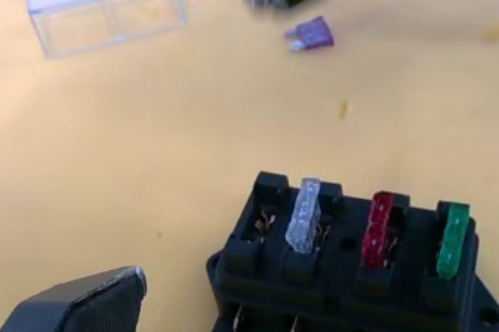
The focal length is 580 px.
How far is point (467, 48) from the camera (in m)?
0.24
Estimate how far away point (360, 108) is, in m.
0.22
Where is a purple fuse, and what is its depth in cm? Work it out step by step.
Pixel: (313, 33)
Edges: (291, 44), (330, 29)
Apparent size = sqrt((330 - 291)^2 + (44 - 29)^2) = 42 px
True size: about 1.8 cm
Depth = focal length * true size / apparent size = 580 * 1.8 / 42 = 24.9 cm
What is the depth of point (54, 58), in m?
0.26
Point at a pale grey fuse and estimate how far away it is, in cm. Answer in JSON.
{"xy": [304, 214], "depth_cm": 13.6}
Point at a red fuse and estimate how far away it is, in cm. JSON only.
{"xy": [381, 226], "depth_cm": 13.2}
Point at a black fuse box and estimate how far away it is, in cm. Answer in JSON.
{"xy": [348, 295], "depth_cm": 13.4}
